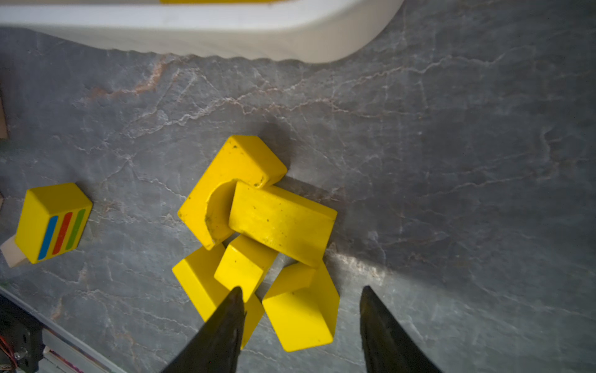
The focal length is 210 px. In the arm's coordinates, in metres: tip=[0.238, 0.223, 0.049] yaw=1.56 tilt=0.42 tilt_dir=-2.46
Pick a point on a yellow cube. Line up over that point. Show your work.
Yellow cube: at (56, 206)
Going straight down, the gripper lands at: (305, 288)
Offset right in the image ≈ -0.204 m
Offset up in the image ≈ 0.021 m
Image right, in the arm's axes = (cos(yaw), sin(yaw)) = (cos(1.56), sin(1.56)) = (0.011, 1.000)
Image up, in the arm's axes = (-sin(yaw), cos(yaw)) = (-1.000, 0.011)
Move = offset right * image right + offset up * image up = -0.204 * (0.011, 1.000) + 0.021 * (-1.000, 0.011) = (-0.023, -0.204) m
Goal = tip + move = (0.238, 0.223) + (-0.023, -0.204) = (0.215, 0.019) m
Length of the move = sqrt((-0.023)^2 + (-0.204)^2) = 0.205 m
Lined up to begin with (within 0.02 m)? 0.205 >= 0.02, so no
